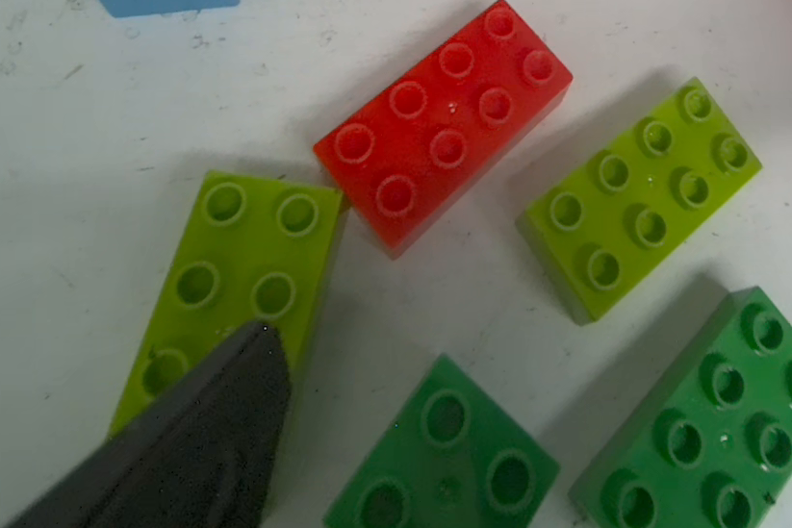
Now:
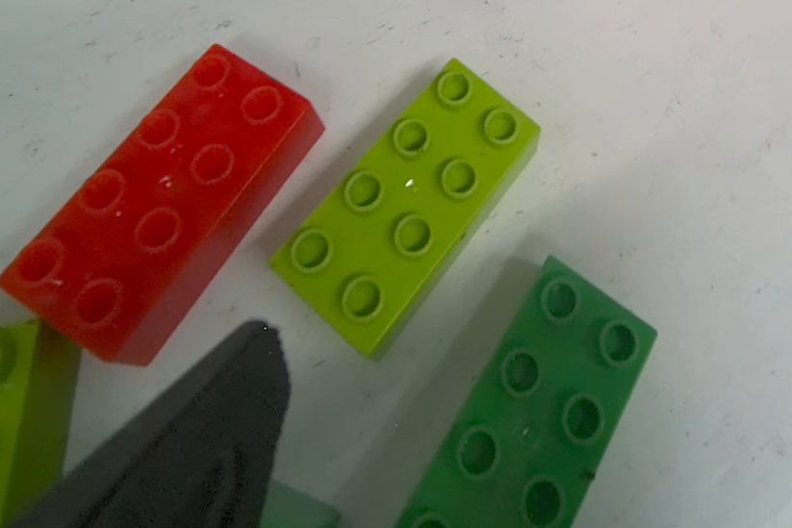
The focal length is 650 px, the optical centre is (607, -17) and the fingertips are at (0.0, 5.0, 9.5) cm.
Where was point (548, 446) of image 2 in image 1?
[743, 460]
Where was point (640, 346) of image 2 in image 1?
out of view
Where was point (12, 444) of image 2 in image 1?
[314, 290]
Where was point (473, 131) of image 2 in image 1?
[709, 149]
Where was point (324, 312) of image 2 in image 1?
[570, 269]
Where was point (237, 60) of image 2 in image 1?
[519, 19]
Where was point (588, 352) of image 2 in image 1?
[786, 388]
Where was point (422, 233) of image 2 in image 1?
[657, 227]
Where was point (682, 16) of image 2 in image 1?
out of view
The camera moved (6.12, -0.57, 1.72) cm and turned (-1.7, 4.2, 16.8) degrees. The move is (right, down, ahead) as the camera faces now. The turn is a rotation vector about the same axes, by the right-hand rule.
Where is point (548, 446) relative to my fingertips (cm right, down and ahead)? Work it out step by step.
Same point in image 1: (743, 460)
Lens distortion: small
With the camera's turn undone = (743, 460) rotated by (1.7, -4.2, -16.8) degrees = (816, 372)
Parallax in x = 816 − 548 = 268 px
Pixels from centre = 816 − 607 = 209 px
Depth = (focal length × move right − pixels from centre × move ahead) ÷ parallax = (650 × 6.12 − 209 × 1.72) ÷ 268 = (3978 − 359.48) ÷ 268 = 3618.52 ÷ 268 = 13.5 cm
Right of the camera ≈ -1.2 cm
Down from the camera ≈ 9.0 cm
From the fingertips = (right, down, depth) − fingertips = (-1.2, 9.0, 13.5) − (0.0, 5.0, 9.5) = (-1.2, 4.0, 4.0) cm
If I closed now, would that point be between the fingertips? no
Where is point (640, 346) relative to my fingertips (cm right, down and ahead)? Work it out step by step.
Same point in image 1: out of view, so can't triangulate
Depth by eye ≈ 15.2 cm
Right of the camera ≈ 0.8 cm
Down from the camera ≈ 8.0 cm
From the fingertips = (right, down, depth) − fingertips = (0.8, 8.0, 15.2) − (0.0, 5.0, 9.5) = (0.8, 3.0, 5.7) cm
If I closed now, would that point be between the fingertips? no
